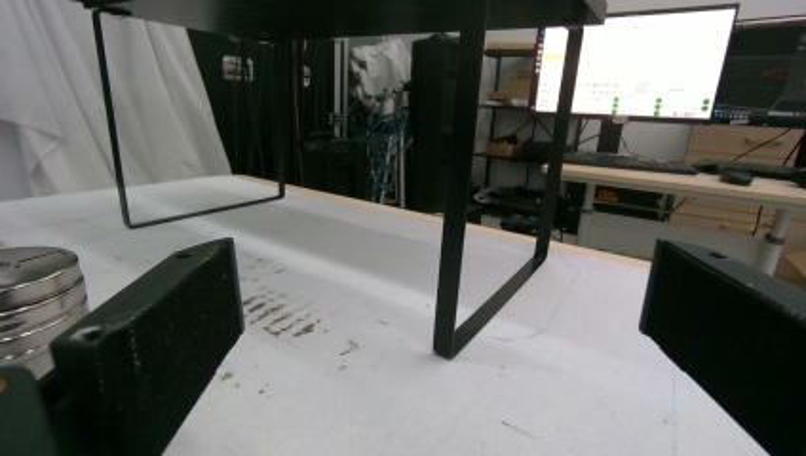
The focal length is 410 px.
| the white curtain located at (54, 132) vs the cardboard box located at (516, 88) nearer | The white curtain. |
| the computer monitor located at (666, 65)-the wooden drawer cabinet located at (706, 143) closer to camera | The computer monitor. |
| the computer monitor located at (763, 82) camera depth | 1350 mm. |
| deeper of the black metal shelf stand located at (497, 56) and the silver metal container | The black metal shelf stand. |
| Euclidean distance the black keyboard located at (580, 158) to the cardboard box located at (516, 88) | 1811 mm. |
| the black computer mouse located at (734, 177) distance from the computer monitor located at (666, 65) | 496 mm. |
